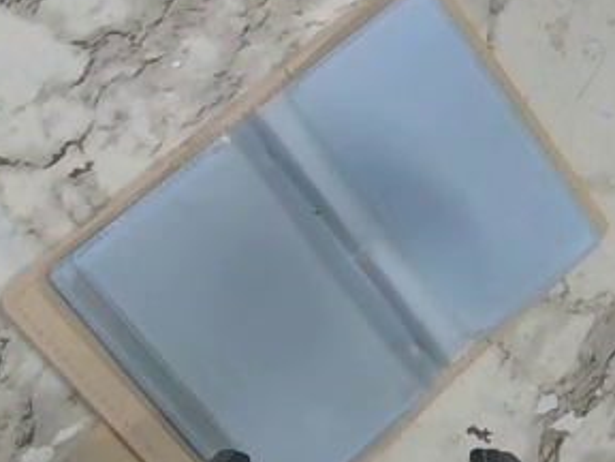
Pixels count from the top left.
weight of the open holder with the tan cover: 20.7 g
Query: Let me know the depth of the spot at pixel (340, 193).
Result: Roughly 10.4 inches from the viewpoint.
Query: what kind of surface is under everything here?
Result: It's a pale, marble-look surface with dark cracks or veins.
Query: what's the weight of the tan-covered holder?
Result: The tan-covered holder weighs 20.7 g.
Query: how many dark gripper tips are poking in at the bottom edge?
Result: Two
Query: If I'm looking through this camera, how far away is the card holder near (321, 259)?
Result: It's roughly 10.3 inches from the lens.
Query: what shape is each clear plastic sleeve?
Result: Rectangular with slightly rounded corners
